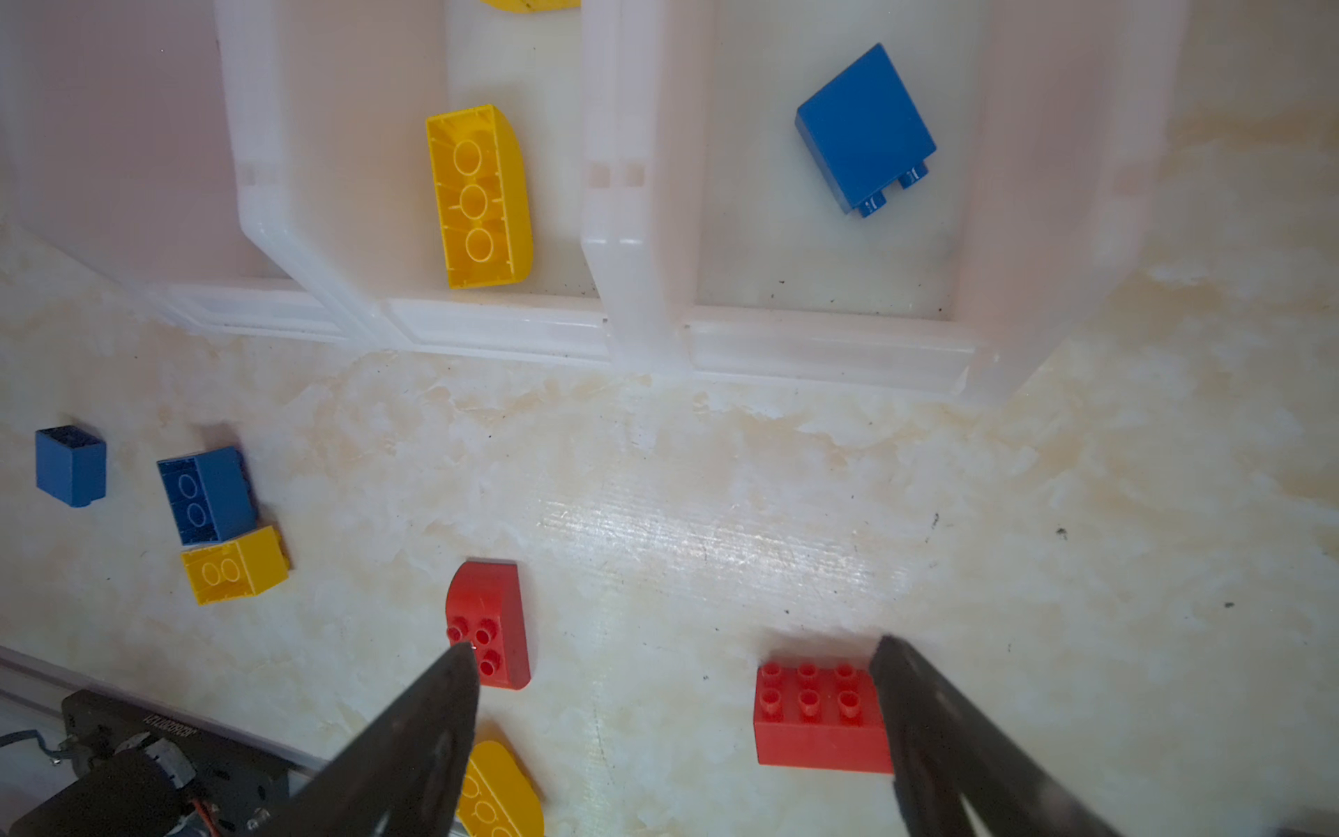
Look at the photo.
Would a person carrying the yellow brick at (479, 197) over to the blue brick at (866, 130) have to move it toward the right or the left side of the photo? Right
Which way does the blue brick at (866, 130) have to go in the picture to reach the square-cornered red brick at (817, 713)? Up or down? Down
Looking at the picture, would you say the yellow brick at (479, 197) is left or right of the square-cornered red brick at (817, 713)? Left
Direction in the image for moving the yellow brick at (479, 197) to the square-cornered red brick at (817, 713)? Answer up or down. Down
Can you confirm whether the yellow brick at (479, 197) is wider than 5 cm? True or false? False
